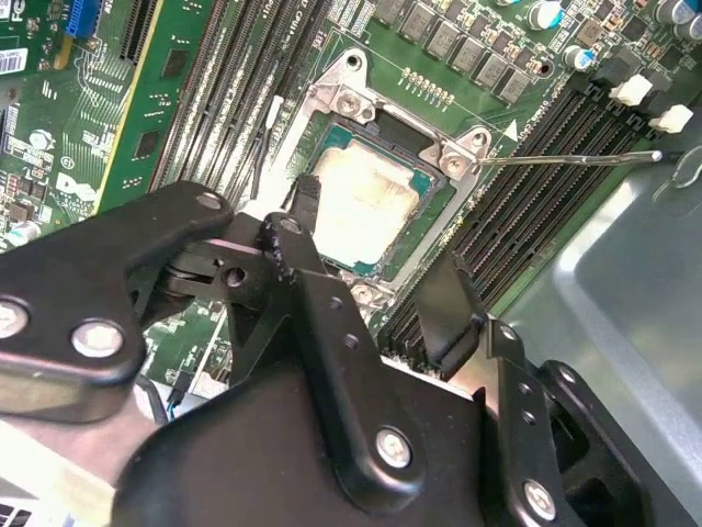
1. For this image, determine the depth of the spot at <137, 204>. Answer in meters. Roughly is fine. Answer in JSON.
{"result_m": 0.09}
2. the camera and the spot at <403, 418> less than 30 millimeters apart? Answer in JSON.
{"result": false}
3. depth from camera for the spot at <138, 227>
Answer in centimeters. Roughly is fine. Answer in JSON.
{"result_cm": 8}
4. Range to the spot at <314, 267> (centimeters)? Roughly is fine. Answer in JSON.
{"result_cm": 10}
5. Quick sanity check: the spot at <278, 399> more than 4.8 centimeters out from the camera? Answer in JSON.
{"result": true}
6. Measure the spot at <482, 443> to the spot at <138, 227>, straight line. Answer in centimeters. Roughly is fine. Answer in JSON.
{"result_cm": 8}
